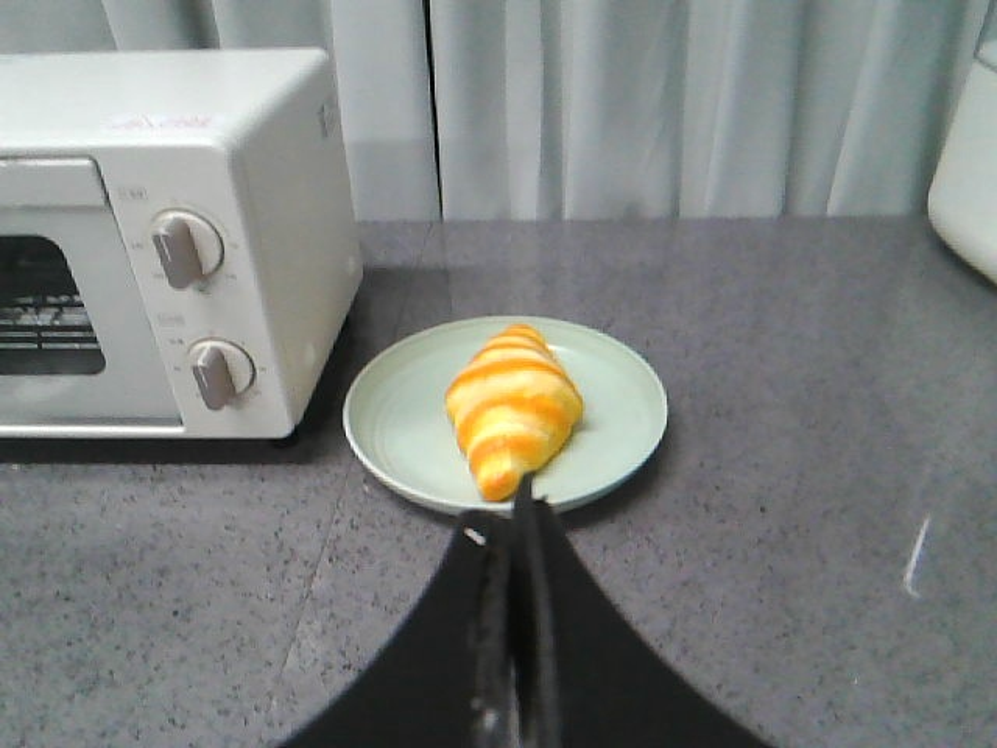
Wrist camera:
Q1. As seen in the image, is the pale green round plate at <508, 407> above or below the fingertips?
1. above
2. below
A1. 1

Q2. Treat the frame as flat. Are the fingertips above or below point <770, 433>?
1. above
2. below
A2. 2

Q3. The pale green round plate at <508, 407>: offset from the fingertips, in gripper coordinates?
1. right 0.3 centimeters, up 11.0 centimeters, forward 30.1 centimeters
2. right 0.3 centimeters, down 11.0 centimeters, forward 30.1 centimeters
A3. 2

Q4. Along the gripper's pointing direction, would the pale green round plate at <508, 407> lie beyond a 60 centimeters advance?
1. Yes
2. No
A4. 2

